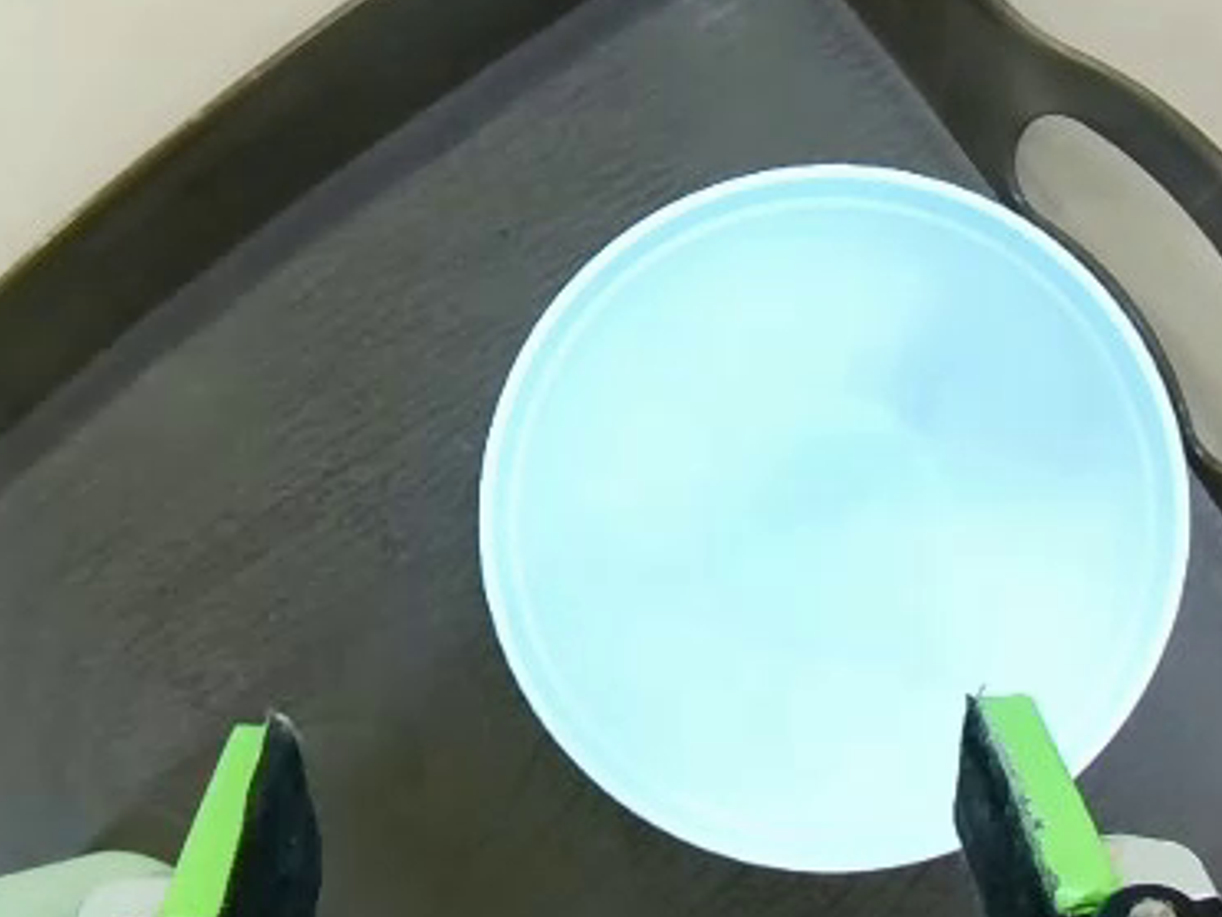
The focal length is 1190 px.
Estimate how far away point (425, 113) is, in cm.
25.5
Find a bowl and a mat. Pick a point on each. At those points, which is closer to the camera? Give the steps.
Bowl: at (839, 511), depth ≈ 19.1 cm
Mat: at (188, 540), depth ≈ 24.5 cm
Comparison: 19.1 < 24.5
Closer to the camera: bowl
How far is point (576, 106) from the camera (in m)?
0.253
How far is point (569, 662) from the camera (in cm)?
18.6
